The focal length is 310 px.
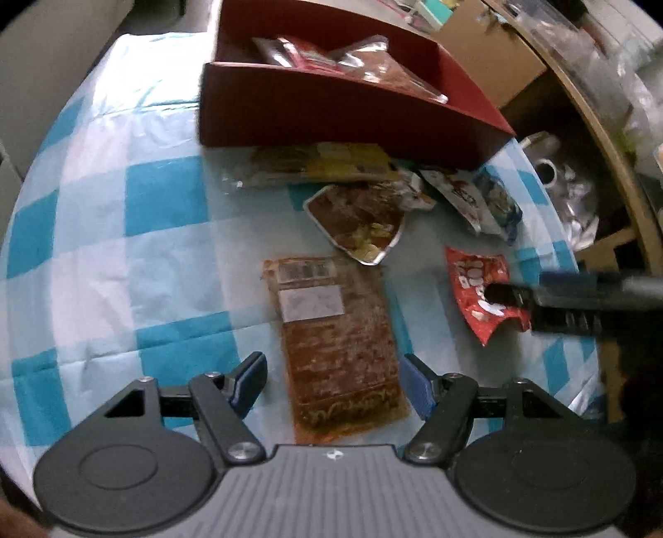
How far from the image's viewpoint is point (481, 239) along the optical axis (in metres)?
0.260

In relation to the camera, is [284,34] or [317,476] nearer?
[317,476]

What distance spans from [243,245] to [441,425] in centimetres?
14.7

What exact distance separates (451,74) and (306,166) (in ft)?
0.837

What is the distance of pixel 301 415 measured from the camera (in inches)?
6.09

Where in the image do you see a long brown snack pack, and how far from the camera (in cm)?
(335,335), 17.1 cm

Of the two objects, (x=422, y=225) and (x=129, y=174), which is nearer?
(x=129, y=174)

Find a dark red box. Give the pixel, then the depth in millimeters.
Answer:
[331, 116], 188 millimeters

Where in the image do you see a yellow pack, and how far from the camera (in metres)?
(327,164), 0.200 metres

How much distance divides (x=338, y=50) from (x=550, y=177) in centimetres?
49.8

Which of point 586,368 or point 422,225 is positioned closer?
point 422,225

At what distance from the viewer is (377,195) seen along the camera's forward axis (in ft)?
0.662

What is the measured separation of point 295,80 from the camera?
0.500ft

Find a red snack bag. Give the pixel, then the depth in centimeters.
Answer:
(480,289), 21.8 centimeters

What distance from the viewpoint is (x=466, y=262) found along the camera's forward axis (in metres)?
0.224

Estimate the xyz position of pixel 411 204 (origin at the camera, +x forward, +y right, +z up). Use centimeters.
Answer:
(21.2, 5.6, 6.0)

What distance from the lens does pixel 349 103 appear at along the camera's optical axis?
0.588 feet

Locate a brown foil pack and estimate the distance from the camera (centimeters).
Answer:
[361,224], 19.8 centimeters

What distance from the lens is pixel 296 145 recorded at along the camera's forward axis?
202 mm

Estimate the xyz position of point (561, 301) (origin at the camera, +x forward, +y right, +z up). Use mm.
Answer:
(136, 125, -8)

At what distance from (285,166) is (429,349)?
0.158 metres

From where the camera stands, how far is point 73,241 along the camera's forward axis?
5.38 inches
